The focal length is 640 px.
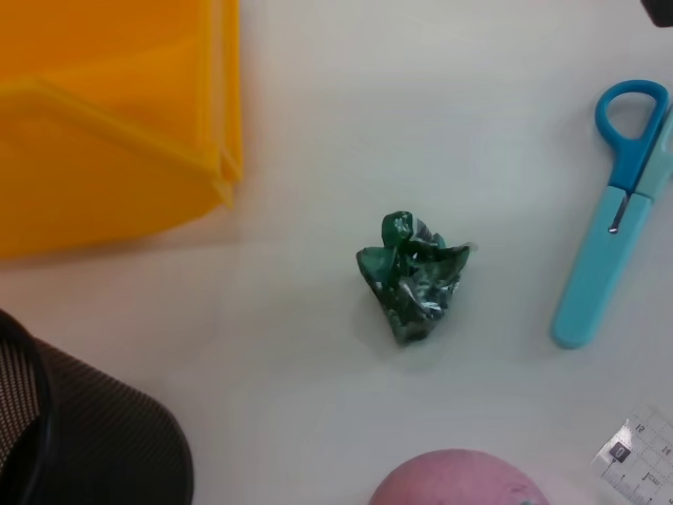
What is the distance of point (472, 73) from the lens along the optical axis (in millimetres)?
304

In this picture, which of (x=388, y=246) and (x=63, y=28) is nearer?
(x=388, y=246)

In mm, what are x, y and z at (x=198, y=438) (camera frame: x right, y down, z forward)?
(-52, 72, 255)

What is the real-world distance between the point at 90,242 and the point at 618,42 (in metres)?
0.257

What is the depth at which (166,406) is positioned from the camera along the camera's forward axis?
263mm

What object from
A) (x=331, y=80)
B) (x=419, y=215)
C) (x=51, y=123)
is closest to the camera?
(x=51, y=123)

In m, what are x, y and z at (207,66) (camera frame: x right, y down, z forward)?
(-0.048, -0.074, 0.253)

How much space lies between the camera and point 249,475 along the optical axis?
0.805 ft

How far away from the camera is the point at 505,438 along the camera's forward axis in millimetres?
234

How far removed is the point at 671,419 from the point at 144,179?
20.9cm

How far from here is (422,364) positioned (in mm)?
251

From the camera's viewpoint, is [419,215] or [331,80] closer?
[419,215]

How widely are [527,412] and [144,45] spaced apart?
0.257 meters

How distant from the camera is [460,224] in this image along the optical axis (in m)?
0.273

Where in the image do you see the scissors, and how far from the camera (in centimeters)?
(614, 217), 25.4 centimeters

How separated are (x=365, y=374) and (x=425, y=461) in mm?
42

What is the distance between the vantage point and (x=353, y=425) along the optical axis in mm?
246

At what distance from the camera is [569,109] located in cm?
28.7
